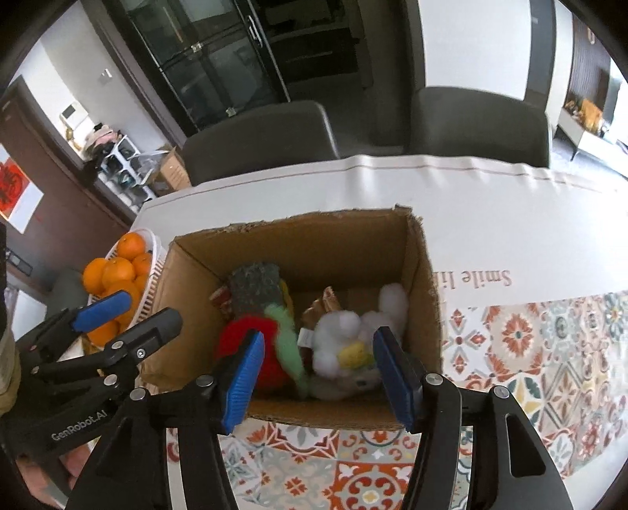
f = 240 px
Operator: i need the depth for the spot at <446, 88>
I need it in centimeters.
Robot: 33.1 cm
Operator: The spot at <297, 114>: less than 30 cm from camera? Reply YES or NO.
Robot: NO
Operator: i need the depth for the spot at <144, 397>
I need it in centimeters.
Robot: 6.0 cm
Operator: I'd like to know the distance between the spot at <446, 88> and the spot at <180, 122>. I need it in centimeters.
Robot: 156.5 cm
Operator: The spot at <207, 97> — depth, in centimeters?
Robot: 106.7 cm
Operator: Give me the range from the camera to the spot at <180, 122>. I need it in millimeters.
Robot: 1186 mm
